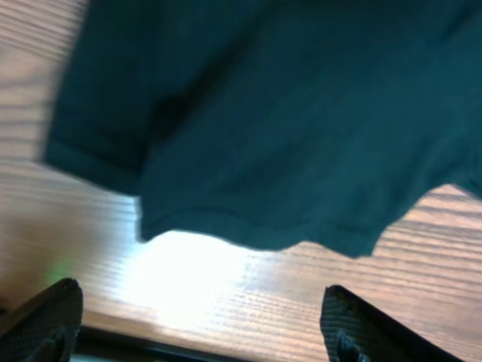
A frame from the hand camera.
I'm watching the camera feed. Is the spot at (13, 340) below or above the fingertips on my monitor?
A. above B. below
B. below
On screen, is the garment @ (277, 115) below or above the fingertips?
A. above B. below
A. above
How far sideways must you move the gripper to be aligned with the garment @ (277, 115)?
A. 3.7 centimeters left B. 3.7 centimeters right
B. 3.7 centimeters right
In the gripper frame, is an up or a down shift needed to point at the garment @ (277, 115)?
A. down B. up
B. up
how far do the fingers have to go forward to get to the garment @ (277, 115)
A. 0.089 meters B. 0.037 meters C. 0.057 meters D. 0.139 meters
A. 0.089 meters
